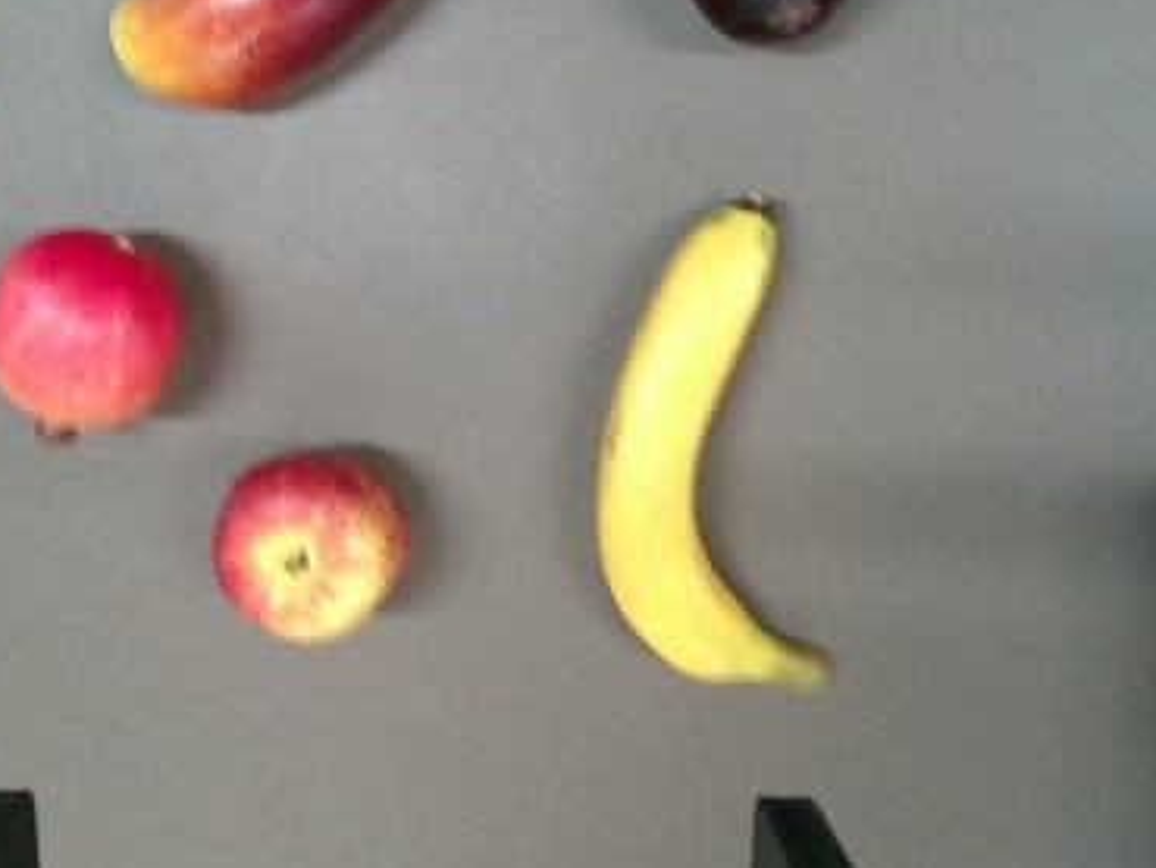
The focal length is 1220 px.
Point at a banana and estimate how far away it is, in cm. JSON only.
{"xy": [671, 596], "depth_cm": 46.1}
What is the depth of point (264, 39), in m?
0.442
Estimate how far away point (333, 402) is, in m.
0.510
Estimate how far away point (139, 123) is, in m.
0.504
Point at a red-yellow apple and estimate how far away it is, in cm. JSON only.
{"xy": [311, 549], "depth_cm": 45.8}
